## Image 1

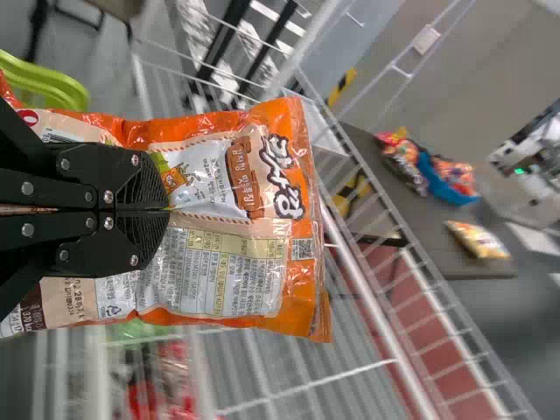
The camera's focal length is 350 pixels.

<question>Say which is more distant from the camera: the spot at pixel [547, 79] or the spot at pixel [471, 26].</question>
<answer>I'd go with the spot at pixel [547, 79].</answer>
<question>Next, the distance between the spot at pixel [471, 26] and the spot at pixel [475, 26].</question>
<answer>Somewhere around 0.02 meters.</answer>
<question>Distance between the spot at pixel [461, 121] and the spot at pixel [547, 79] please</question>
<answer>Just about 0.46 meters.</answer>
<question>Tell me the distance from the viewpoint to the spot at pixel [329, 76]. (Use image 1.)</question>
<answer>The spot at pixel [329, 76] sits about 2.32 meters away.</answer>
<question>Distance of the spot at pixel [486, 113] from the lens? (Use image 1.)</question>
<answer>Maybe 1.81 meters.</answer>
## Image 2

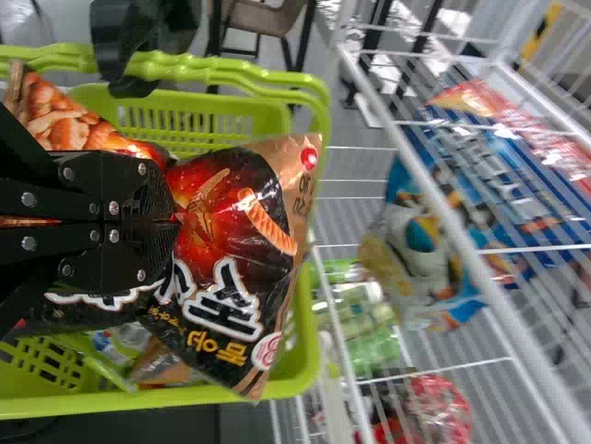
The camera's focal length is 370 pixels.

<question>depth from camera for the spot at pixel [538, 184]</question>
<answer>Close to 0.40 meters.</answer>
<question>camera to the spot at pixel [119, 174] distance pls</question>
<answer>The spot at pixel [119, 174] sits about 0.13 meters away.</answer>
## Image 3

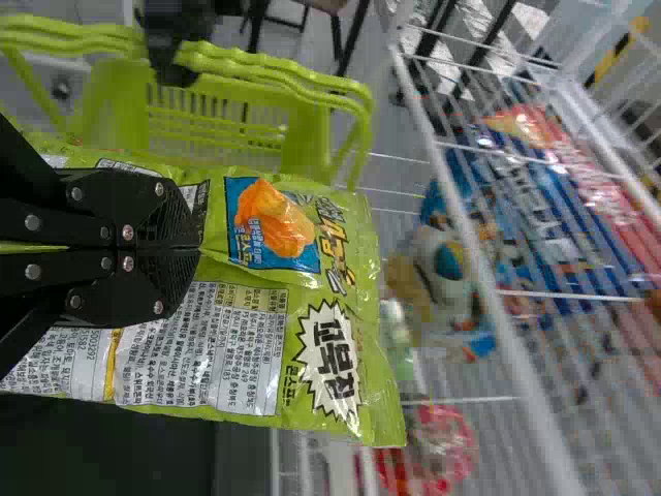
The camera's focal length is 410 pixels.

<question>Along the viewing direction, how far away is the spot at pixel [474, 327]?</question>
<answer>Around 0.48 meters.</answer>
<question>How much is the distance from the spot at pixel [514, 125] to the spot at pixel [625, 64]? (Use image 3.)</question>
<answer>Close to 1.77 meters.</answer>
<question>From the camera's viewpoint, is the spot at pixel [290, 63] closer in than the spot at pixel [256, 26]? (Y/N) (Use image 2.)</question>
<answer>N.</answer>
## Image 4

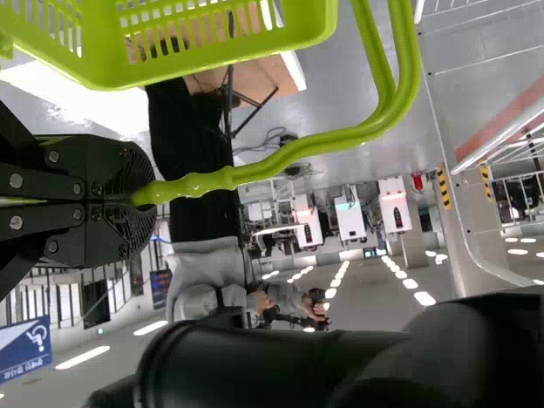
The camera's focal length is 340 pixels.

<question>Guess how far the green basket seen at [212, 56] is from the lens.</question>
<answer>The green basket seen at [212, 56] sits about 0.38 meters away.</answer>
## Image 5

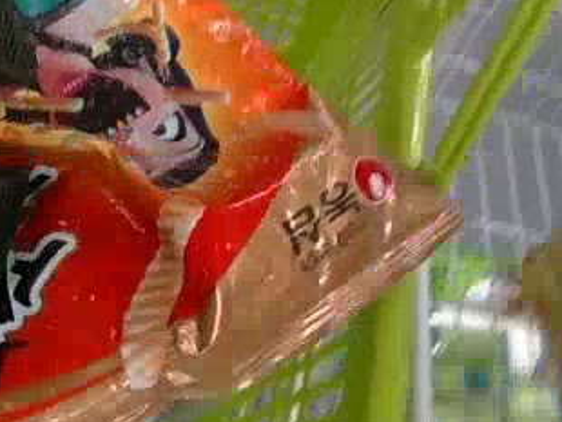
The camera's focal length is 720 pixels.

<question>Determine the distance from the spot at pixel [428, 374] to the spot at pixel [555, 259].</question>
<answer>roughly 0.11 meters</answer>
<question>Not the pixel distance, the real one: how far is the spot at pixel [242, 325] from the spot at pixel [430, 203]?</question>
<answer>Estimated: 0.06 meters.</answer>
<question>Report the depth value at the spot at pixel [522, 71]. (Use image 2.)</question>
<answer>The depth is 1.87 meters.</answer>
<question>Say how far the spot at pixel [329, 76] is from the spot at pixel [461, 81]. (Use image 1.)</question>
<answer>Around 0.95 meters.</answer>
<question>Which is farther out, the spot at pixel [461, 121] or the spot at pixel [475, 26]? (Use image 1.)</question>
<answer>The spot at pixel [461, 121], by depth.</answer>
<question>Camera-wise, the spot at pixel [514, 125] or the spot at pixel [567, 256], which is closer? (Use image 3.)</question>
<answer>The spot at pixel [567, 256] is nearer the lens.</answer>
